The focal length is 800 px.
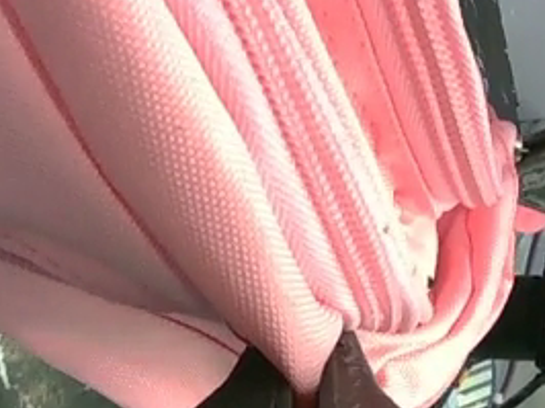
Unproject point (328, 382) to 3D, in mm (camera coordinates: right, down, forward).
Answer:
(8, 24, 107)

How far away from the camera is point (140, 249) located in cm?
12.2

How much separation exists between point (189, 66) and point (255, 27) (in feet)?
0.060

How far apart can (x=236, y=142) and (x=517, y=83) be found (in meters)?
0.759

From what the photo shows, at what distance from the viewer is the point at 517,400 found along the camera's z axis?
0.617m

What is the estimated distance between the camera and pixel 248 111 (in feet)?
0.385

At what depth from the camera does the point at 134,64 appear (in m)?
0.104

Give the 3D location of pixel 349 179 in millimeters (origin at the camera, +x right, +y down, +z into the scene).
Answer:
(13, -4, 132)

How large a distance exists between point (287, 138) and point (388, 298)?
3.6 cm

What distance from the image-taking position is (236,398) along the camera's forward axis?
0.326 feet

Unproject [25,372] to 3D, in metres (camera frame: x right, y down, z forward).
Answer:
(-0.092, 0.063, 0.301)

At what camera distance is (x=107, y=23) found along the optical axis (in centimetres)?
10.2

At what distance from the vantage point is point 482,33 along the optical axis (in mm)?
680

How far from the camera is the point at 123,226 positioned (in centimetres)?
12.1

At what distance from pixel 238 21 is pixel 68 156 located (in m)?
0.032

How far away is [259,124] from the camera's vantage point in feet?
0.389
